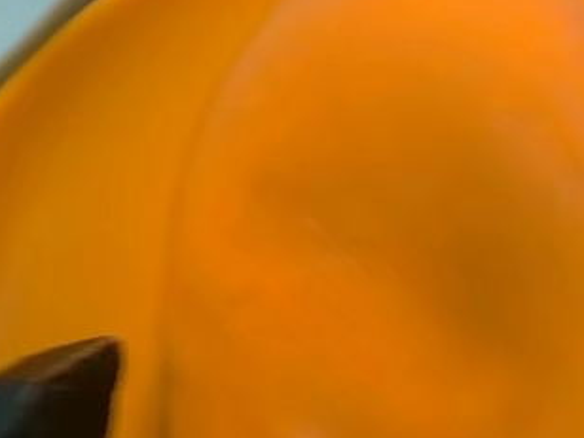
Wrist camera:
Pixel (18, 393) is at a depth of 73 millimetres.
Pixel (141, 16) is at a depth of 134 millimetres.
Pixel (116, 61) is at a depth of 133 millimetres.
